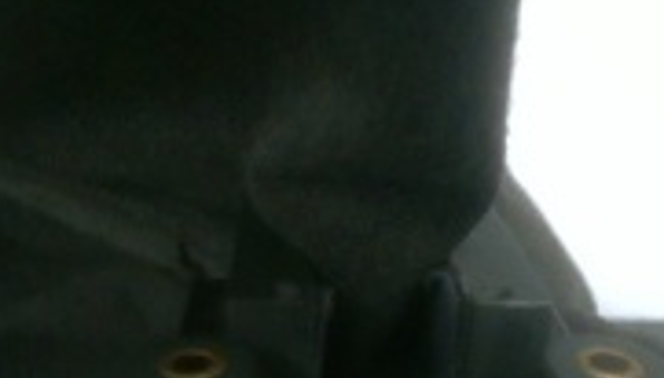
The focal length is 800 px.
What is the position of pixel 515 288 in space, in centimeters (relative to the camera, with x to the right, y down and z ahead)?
(1.7, 0.9, 7.7)

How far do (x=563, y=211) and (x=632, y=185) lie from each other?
0.076 ft

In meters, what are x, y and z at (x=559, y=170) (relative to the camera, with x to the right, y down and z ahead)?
(0.067, -0.005, 0.241)

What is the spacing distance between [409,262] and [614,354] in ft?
0.079

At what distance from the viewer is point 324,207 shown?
88 millimetres

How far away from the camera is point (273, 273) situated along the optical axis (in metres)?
0.089

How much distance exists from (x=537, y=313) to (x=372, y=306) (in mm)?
21

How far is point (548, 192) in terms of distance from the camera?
0.237m

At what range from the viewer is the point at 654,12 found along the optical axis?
0.283m

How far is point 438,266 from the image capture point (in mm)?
86

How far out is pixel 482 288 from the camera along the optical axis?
0.077 metres

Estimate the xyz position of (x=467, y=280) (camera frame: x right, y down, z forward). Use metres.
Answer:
(0.013, 0.009, 0.079)

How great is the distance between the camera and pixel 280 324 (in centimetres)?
7.6

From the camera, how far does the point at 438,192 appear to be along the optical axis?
0.287ft

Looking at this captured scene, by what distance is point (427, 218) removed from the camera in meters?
0.088

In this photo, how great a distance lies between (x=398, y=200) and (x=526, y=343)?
0.021 metres
